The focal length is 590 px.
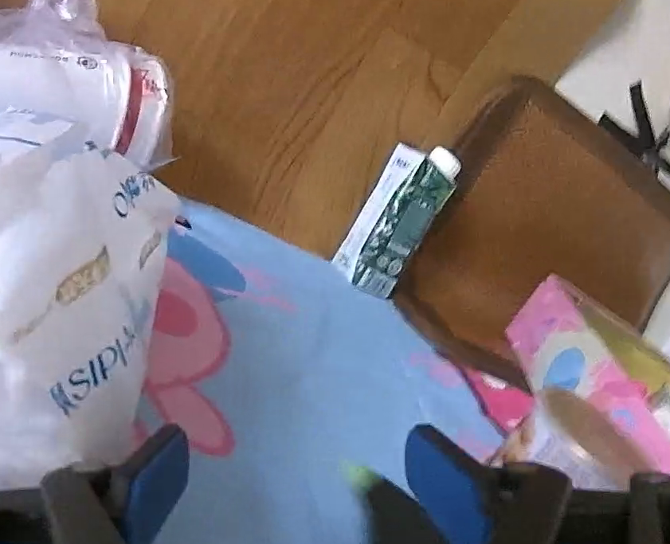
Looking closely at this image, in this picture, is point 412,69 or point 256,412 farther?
point 412,69

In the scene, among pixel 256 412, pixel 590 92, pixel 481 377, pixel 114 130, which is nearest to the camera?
pixel 256 412

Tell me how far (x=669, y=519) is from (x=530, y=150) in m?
0.491

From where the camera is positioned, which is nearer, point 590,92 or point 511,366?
point 511,366

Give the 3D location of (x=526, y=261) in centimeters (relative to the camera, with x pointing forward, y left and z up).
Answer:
(58.0, -19.3, 1.2)

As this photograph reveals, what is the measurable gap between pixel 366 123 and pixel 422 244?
126 millimetres

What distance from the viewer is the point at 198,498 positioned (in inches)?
7.11

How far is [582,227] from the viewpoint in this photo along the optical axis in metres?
0.578

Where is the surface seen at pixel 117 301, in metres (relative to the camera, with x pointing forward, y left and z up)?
(0.141, 0.054, -0.007)

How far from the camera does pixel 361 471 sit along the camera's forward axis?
24.4cm

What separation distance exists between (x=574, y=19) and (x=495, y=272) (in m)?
0.260

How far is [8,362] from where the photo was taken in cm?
10.0

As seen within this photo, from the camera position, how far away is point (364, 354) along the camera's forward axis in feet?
1.154

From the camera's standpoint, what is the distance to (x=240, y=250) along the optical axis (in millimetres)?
394

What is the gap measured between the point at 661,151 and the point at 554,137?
0.178m

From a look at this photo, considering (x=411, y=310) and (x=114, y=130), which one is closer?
(x=114, y=130)

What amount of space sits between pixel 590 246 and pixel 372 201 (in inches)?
10.38

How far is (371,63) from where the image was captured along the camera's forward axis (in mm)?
481

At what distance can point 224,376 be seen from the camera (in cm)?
25.1

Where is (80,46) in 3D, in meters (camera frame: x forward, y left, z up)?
(0.336, 0.161, 0.146)

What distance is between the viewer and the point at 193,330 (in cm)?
26.7

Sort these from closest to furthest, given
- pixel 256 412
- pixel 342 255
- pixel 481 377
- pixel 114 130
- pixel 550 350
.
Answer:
pixel 256 412, pixel 114 130, pixel 481 377, pixel 550 350, pixel 342 255

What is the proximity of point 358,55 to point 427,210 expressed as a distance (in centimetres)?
14.2
